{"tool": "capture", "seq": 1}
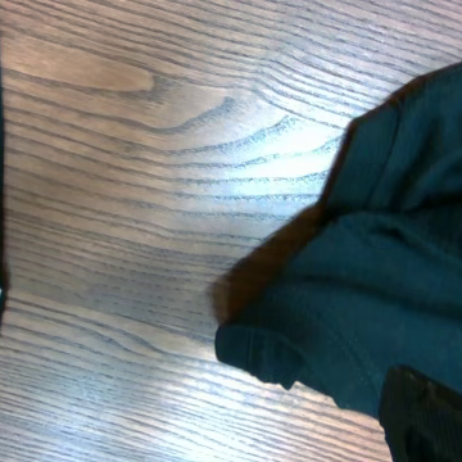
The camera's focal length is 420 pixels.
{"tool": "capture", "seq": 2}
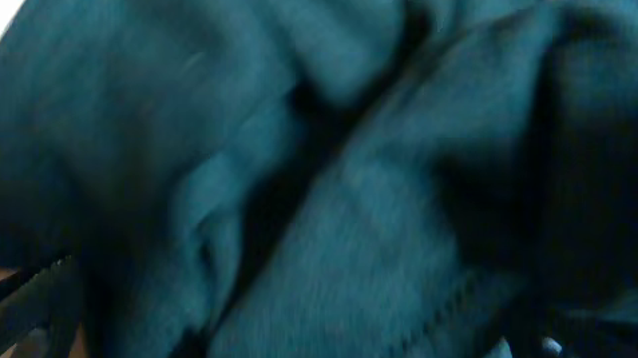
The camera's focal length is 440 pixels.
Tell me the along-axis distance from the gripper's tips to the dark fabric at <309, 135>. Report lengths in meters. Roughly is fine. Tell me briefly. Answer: About 0.03 m.
